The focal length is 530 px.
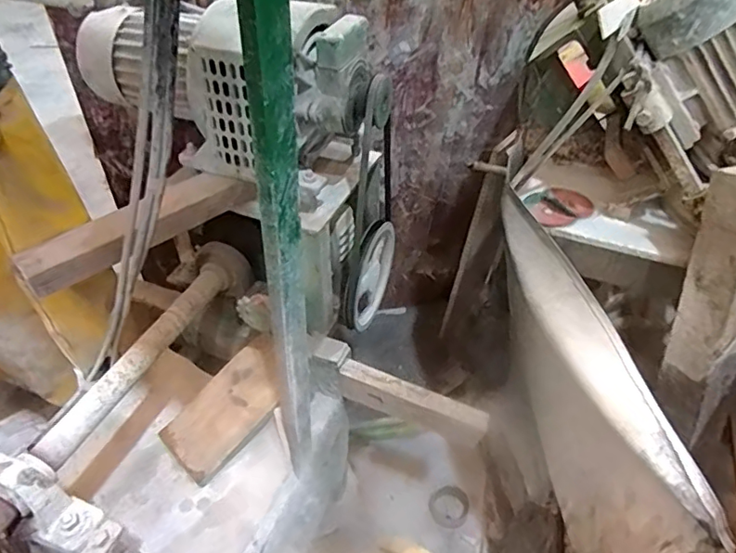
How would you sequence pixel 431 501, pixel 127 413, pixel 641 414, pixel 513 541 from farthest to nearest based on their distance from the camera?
pixel 431 501 → pixel 513 541 → pixel 127 413 → pixel 641 414

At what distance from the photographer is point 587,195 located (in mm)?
1016

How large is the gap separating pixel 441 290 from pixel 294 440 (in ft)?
3.050

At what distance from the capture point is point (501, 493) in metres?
1.245

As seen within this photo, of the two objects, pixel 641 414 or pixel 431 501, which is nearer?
pixel 641 414

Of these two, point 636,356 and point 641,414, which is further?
point 636,356

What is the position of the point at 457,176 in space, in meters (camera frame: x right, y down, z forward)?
(0.226, -0.253, 1.347)

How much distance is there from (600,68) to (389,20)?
44.1 centimetres

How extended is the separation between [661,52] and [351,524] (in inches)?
44.20

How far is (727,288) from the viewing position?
0.749 metres

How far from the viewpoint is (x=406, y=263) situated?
156.4 cm

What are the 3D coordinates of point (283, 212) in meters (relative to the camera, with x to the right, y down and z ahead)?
(-0.086, -0.066, 0.542)

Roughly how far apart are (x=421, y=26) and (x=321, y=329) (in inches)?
24.64

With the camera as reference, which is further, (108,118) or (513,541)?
(513,541)

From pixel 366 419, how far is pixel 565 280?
707mm

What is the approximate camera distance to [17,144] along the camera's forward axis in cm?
63.3

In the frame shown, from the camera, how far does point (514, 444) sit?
124.4cm

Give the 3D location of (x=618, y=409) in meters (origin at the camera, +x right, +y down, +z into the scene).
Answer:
(0.322, 0.171, 0.683)

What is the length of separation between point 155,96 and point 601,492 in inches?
32.70

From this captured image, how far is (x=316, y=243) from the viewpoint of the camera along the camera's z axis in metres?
0.831

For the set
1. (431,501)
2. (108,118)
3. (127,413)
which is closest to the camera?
(127,413)

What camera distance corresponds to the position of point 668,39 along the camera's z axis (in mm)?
734

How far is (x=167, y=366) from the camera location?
0.956 m
